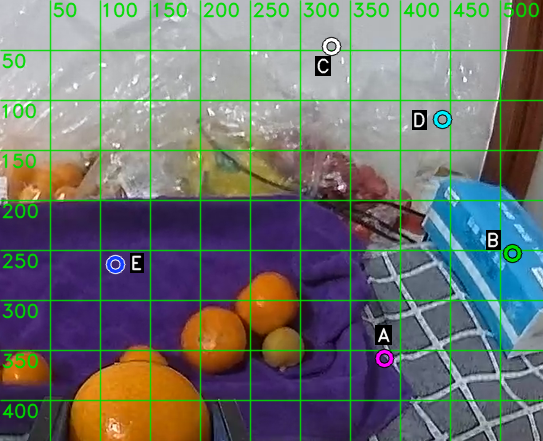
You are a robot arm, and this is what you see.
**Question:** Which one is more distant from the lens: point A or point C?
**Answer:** Point C.

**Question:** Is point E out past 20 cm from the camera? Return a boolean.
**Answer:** True

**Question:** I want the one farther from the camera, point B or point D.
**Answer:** Point D.

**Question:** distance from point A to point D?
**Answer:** 30.2 cm.

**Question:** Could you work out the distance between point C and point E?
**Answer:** 25.6 cm.

